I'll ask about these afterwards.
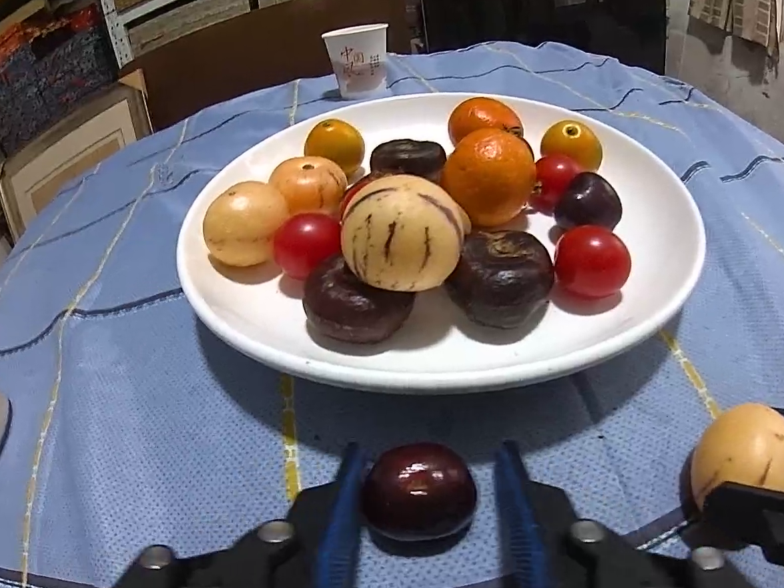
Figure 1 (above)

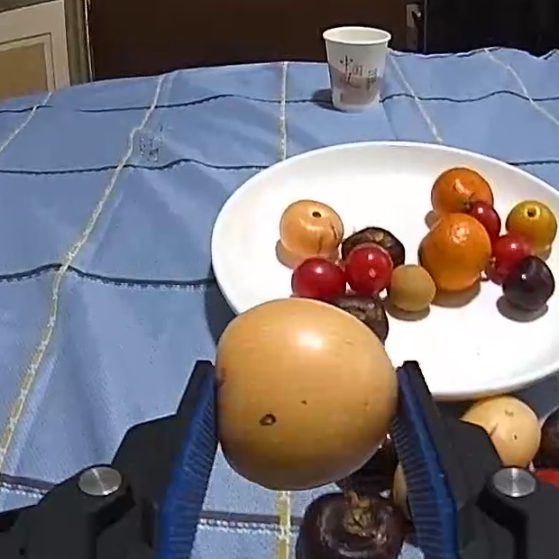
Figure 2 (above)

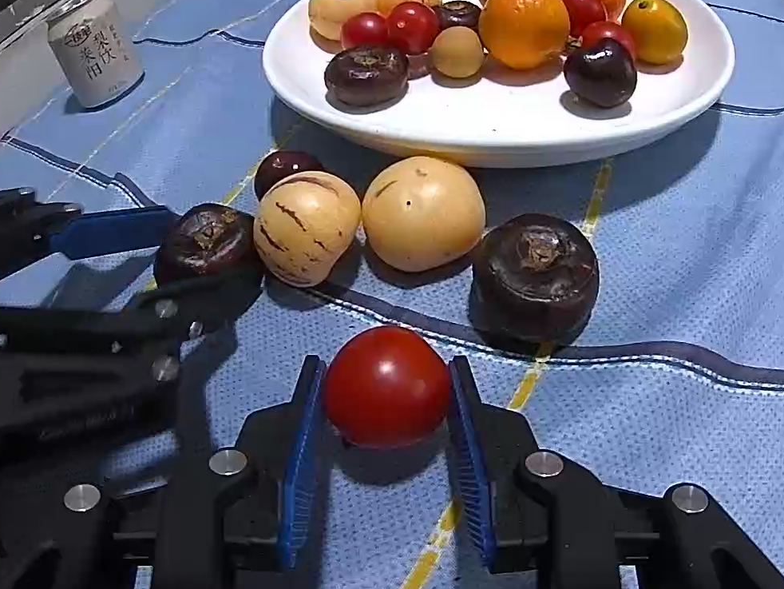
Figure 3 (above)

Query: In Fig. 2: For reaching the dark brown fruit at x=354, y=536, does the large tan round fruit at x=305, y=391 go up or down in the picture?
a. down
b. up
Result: a
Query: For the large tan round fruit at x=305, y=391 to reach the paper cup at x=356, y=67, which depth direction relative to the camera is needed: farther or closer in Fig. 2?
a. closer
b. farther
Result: b
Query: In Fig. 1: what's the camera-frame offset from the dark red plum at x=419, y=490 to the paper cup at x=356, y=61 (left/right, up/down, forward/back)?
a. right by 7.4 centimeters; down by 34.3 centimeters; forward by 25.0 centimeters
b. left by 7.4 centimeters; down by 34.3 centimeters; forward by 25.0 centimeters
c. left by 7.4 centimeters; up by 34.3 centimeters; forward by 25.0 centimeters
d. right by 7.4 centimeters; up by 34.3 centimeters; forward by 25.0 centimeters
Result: c
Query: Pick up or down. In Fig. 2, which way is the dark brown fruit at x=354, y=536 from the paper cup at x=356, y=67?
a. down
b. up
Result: a
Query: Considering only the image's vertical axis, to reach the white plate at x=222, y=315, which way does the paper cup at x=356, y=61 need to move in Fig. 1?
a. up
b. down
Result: b
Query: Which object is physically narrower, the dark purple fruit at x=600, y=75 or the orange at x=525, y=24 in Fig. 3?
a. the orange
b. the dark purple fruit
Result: b
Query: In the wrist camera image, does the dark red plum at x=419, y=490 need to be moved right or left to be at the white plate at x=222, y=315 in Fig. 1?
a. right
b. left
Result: b
